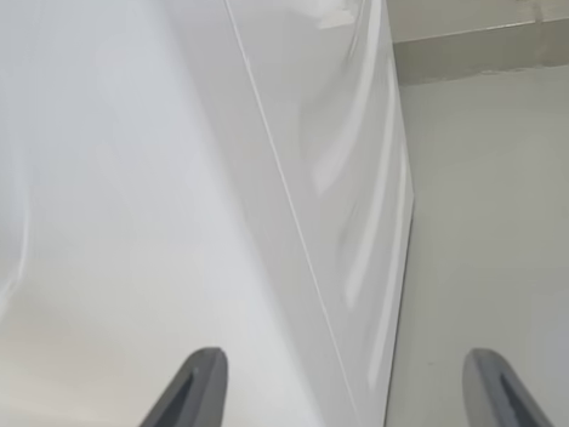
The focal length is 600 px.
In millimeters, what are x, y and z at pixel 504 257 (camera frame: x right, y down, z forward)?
(224, 46, 593)

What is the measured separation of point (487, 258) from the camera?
59.6cm

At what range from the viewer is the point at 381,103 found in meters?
0.513

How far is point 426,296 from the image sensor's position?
580 mm

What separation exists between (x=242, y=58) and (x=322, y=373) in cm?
17.0

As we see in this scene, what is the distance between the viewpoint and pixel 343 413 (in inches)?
13.94

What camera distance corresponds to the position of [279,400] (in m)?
0.309

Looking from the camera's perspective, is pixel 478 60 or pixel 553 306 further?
pixel 478 60

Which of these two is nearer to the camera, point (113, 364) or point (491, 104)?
point (113, 364)

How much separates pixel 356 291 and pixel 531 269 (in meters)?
0.267

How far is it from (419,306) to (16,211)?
40.6cm

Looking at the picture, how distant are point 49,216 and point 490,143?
61.9 cm

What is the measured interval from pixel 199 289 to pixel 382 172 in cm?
27.1

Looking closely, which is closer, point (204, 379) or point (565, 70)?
point (204, 379)

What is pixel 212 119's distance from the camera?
0.217m

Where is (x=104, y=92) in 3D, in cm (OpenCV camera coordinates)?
(-6.1, -4.1, 21.0)

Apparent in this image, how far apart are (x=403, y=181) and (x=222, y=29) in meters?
0.408

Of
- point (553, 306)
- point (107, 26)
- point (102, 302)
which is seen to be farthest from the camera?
point (553, 306)

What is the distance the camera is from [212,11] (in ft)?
0.721

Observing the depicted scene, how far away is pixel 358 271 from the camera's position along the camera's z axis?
0.400 m

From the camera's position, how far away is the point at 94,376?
0.334 m

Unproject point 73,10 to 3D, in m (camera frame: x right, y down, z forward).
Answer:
(-0.065, -0.062, 0.193)

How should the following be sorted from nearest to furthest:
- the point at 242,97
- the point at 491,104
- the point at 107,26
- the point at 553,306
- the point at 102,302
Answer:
the point at 107,26 < the point at 242,97 < the point at 102,302 < the point at 553,306 < the point at 491,104
